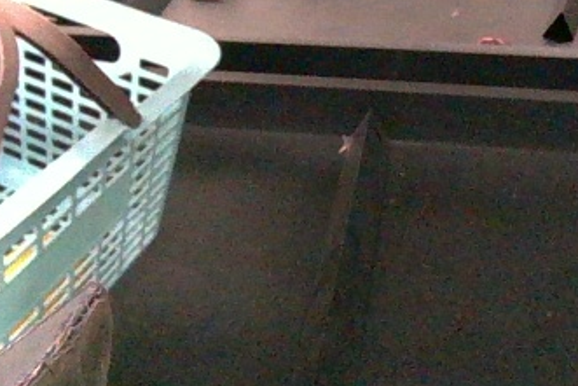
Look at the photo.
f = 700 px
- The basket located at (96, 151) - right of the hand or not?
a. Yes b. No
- b. No
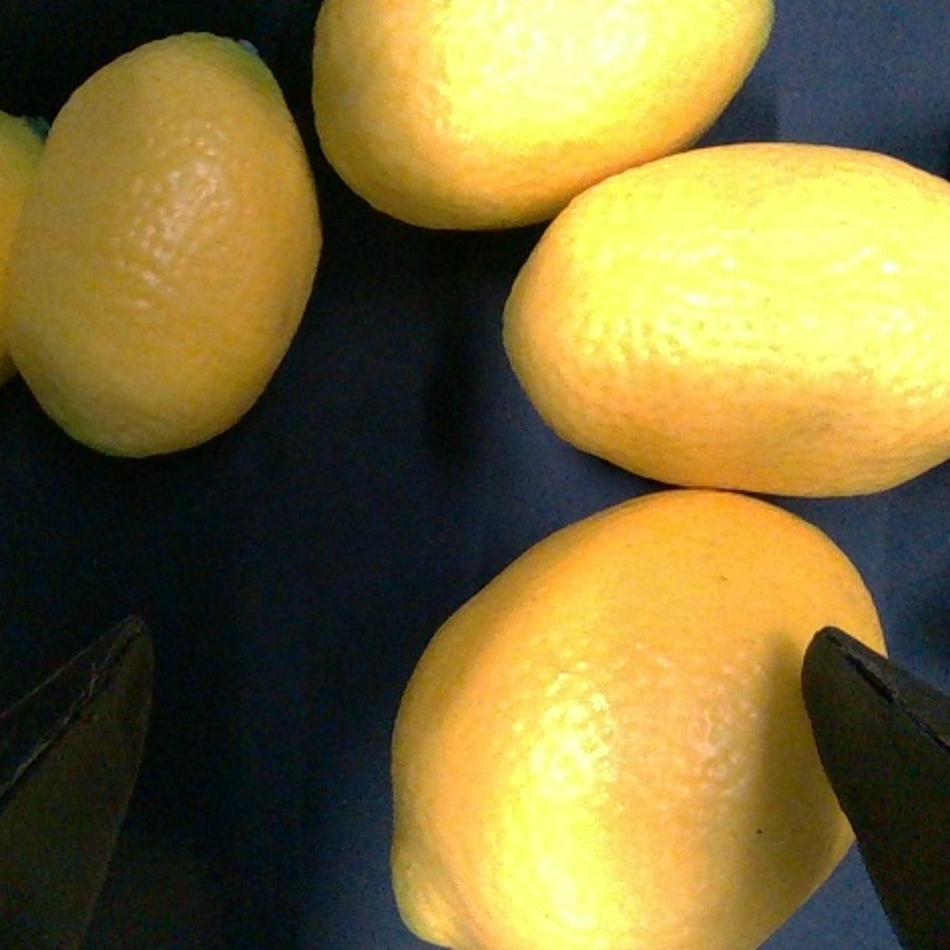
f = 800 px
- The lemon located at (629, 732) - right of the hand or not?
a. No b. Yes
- b. Yes
